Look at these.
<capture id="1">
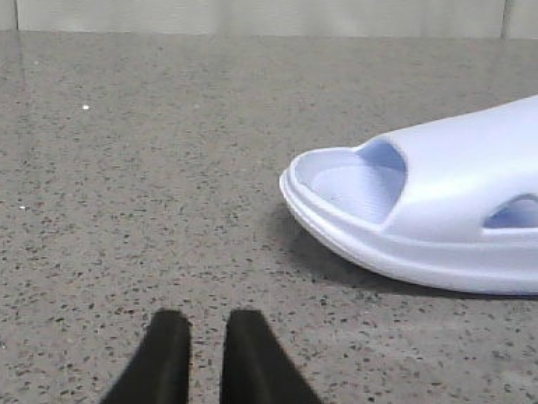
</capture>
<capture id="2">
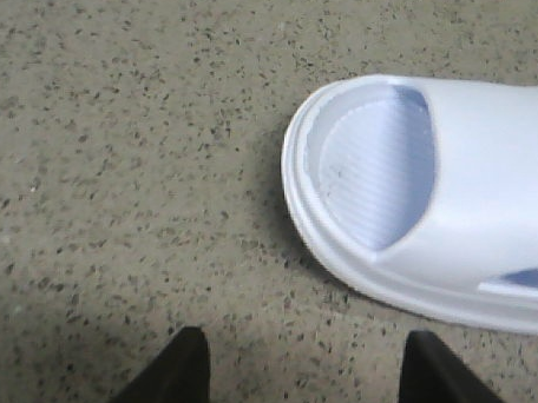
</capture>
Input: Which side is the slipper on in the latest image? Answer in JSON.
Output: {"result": "right"}
